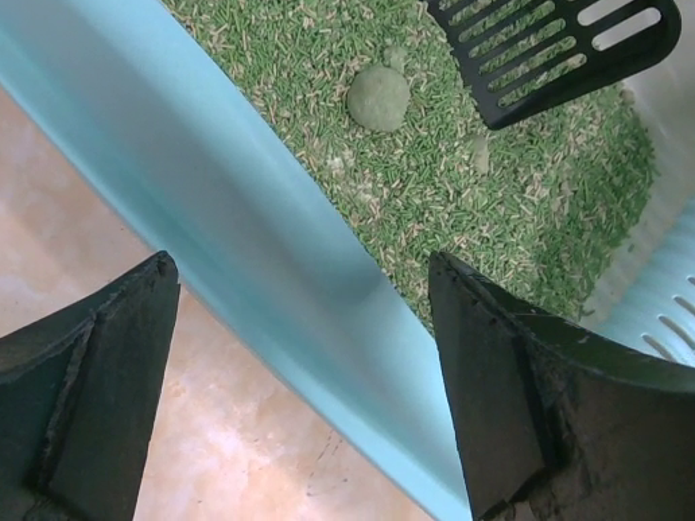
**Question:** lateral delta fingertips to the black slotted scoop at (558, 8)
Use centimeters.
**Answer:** For the fingers to line up with the black slotted scoop at (558, 8), the hand should shift 13.7 cm to the right.

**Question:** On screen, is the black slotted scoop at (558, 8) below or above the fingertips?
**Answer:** The black slotted scoop at (558, 8) appears above the fingertips in the picture.

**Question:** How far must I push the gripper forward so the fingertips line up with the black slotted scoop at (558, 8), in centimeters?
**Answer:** The approach-axis offset between the TCP and the black slotted scoop at (558, 8) is 18.2 cm.

